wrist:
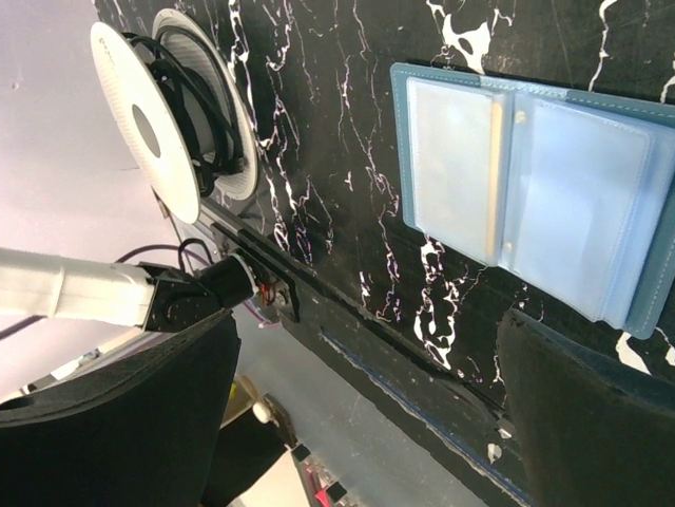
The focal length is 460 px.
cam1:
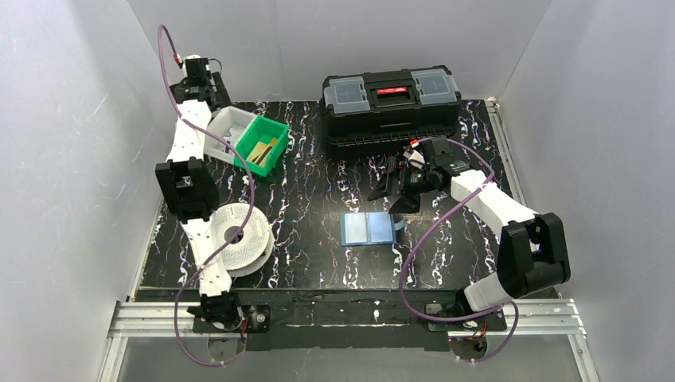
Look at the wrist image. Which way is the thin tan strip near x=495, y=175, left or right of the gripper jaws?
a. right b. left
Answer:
a. right
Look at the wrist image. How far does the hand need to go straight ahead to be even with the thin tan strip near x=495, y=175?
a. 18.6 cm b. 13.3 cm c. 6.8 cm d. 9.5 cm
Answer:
d. 9.5 cm
